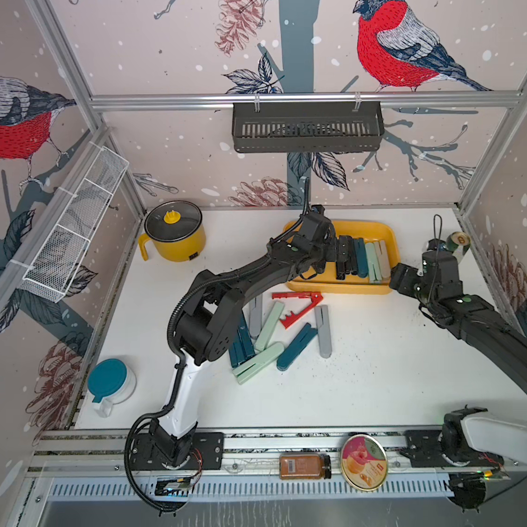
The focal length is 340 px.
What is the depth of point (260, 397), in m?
0.83
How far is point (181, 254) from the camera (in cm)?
107.4
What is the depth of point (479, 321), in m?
0.57
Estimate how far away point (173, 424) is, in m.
0.62
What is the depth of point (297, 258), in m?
0.71
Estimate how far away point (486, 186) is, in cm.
115.6
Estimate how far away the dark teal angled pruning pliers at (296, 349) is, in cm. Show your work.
Endpoints: (279, 370), (312, 328)
Physical size ≈ 13.7 cm
Size in the image = √((312 − 279)² + (370 − 328)²) = 53 px
Distance = focal length × physical size / size in the image = 340 × 13.7 / 53 = 87.9 cm
